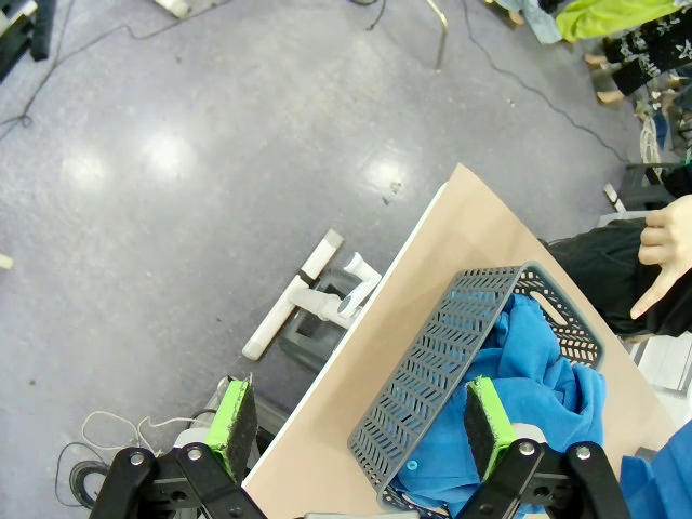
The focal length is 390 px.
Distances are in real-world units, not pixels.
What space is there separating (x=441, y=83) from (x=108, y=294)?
1.483 metres

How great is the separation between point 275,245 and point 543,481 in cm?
123.0

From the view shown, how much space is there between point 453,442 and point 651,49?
8.101 ft

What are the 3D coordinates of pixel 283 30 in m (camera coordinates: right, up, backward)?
(-0.242, 0.851, -1.272)

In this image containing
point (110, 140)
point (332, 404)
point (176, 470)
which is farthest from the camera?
point (110, 140)

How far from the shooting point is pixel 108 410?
1.087 m

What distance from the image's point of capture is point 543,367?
1.181ft

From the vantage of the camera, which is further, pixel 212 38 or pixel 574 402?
pixel 212 38

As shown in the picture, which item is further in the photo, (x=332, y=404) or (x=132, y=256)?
(x=132, y=256)

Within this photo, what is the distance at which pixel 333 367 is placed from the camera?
1.469 ft

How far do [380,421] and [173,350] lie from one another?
967mm

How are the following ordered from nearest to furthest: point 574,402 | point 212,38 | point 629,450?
1. point 574,402
2. point 629,450
3. point 212,38

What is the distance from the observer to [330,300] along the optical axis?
1.085 metres

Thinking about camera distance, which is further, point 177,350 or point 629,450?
point 177,350

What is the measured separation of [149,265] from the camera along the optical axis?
1.143m

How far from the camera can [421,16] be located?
57.45 inches

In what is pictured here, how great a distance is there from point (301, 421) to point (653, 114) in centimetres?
310.3

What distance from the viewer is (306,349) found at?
46.58 inches

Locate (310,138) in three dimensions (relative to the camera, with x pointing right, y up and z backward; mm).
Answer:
(-132, 419, -1309)

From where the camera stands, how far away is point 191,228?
1.186 meters

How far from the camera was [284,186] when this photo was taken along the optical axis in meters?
1.281

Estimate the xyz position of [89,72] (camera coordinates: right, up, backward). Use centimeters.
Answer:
(-91.1, 65.7, -104.9)

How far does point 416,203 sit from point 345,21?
78.3 centimetres
